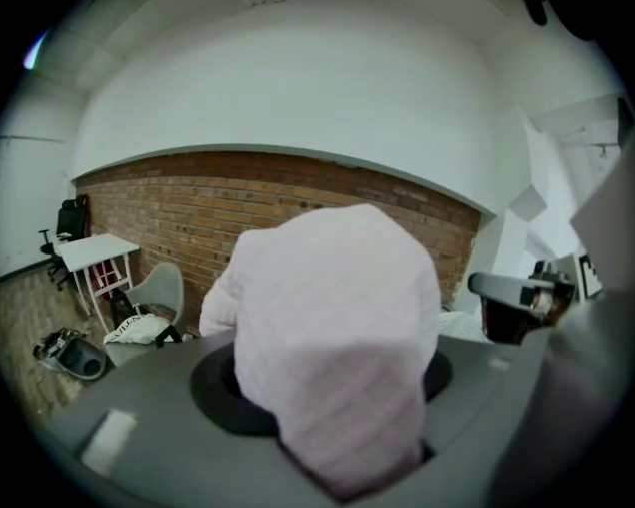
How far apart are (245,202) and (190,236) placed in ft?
1.438

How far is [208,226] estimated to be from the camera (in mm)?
751

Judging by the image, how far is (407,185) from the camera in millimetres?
677

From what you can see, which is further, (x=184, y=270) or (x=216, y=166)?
(x=184, y=270)

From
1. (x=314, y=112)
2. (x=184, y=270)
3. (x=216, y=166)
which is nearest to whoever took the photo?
(x=314, y=112)

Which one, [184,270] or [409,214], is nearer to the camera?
[409,214]

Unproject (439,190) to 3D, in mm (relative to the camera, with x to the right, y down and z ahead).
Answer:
(621, -319, 606)

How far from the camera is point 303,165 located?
66.8 cm

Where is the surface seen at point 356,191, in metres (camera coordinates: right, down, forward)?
(0.190, -0.307, 0.697)

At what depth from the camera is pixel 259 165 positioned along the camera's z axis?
0.668 m

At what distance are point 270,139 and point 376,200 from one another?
1.849 feet

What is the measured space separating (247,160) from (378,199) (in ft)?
2.291

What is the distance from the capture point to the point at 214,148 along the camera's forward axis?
22.28 inches

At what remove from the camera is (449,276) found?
80.4cm

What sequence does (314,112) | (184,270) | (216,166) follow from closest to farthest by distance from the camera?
(314,112) < (216,166) < (184,270)

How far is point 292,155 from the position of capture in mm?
655

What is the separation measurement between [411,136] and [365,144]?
0.764 feet

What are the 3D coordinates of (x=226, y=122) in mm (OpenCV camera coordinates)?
(-420, -596, 492)

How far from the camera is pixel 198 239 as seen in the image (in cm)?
77.2

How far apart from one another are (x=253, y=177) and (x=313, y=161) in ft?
1.029

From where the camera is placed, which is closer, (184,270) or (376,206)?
(376,206)

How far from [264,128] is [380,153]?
497 mm

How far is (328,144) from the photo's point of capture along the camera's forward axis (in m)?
0.523
